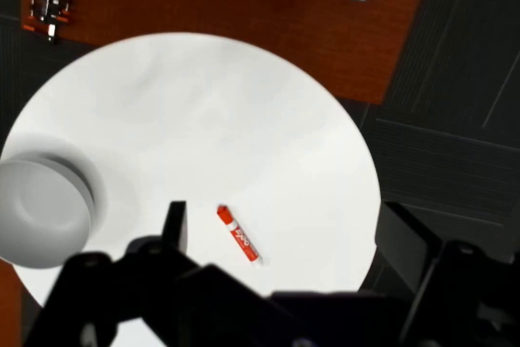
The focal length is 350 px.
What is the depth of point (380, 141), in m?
1.237
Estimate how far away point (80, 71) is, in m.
0.465
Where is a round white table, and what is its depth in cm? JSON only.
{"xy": [192, 97], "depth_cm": 48.3}
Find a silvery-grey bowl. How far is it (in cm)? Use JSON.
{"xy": [30, 212], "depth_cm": 55.8}
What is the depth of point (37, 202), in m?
0.554
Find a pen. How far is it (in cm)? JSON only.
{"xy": [239, 236], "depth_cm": 55.5}
